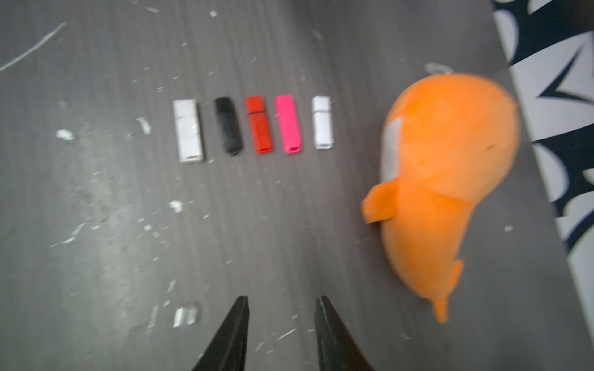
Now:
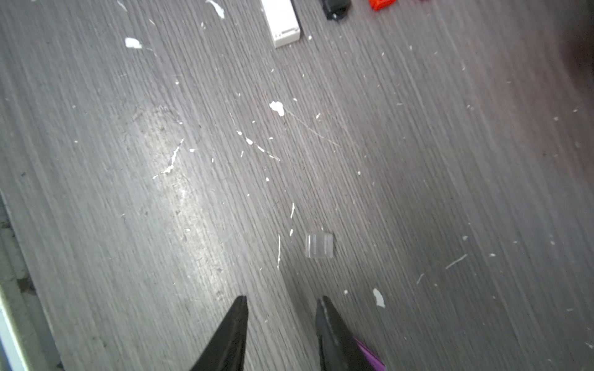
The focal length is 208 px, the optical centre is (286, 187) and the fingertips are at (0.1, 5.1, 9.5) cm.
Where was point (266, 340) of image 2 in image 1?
out of view
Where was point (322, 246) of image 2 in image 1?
[186, 318]
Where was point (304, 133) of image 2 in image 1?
[192, 228]
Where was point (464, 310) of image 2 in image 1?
out of view
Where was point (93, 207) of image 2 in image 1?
out of view
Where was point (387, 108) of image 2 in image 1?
[255, 220]
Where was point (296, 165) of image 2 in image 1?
[182, 251]
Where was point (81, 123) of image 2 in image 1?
out of view
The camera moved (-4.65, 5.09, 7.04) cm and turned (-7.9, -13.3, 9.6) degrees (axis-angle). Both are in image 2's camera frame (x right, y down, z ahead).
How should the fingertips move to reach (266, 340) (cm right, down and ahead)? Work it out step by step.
In image 1: out of view, so can't triangulate
Depth by eye ≈ 13.5 cm
Right of the camera ≈ -1.2 cm
Down from the camera ≈ 9.3 cm
From the fingertips = (right, down, depth) - fingertips = (-1.2, 9.3, 13.5) - (0.1, 5.1, 9.5) = (-1.3, 4.2, 4.0) cm
Between the fingers? no
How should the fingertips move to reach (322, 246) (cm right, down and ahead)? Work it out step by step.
In image 1: (186, 318)
Lens distortion: small
Without the rotation = (186, 318) rotated by (7.9, 13.3, -9.6) degrees = (262, 283)
Shift in x = 262 - 322 = -60 px
Pixels from centre = 262 - 286 = -24 px
Depth = (focal length · move right - pixels from centre · move ahead) / shift = (208 · (-4.65) - (-24) · 7.04) / (-60) = (-967.2 - (-168.96)) / (-60) = -798.24 / (-60) = 13.3 cm
Right of the camera ≈ 2.3 cm
Down from the camera ≈ 3.5 cm
From the fingertips = (right, down, depth) - fingertips = (2.3, 3.5, 13.3) - (0.1, 5.1, 9.5) = (2.2, -1.6, 3.8) cm
Between the fingers? no
